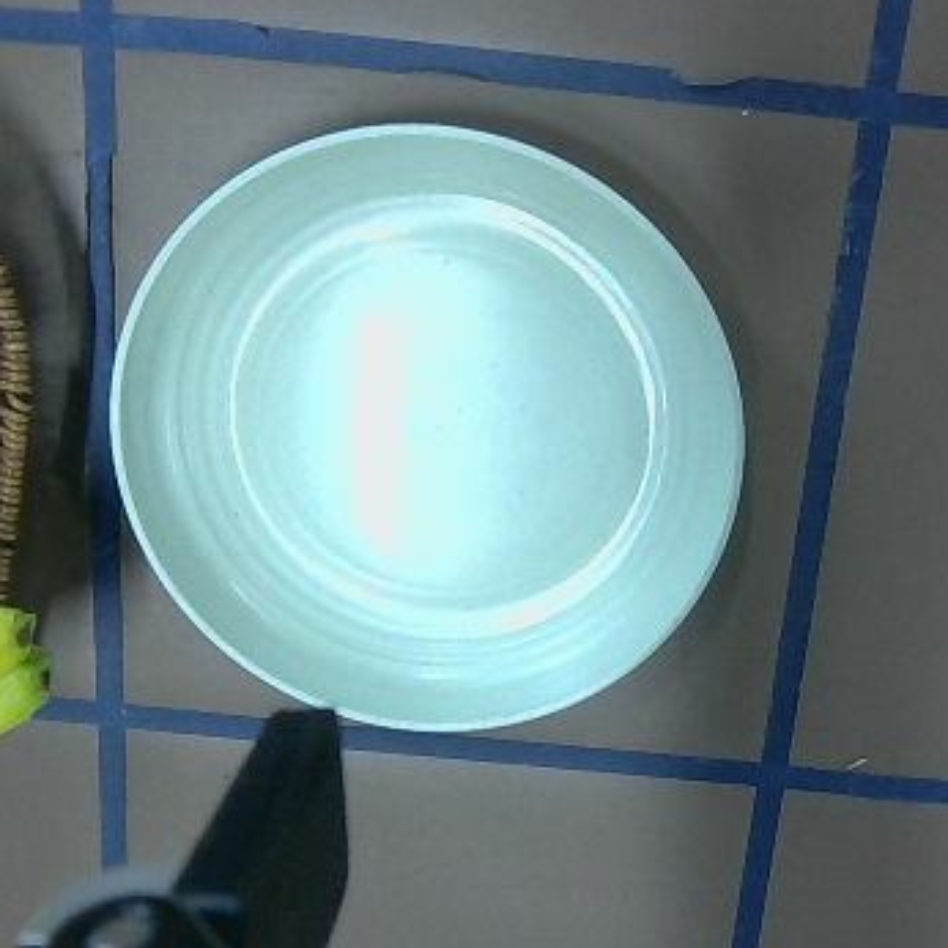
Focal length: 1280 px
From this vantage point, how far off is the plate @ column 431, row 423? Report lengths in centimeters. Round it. About 42 centimeters.
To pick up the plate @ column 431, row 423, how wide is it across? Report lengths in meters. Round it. About 0.20 meters.
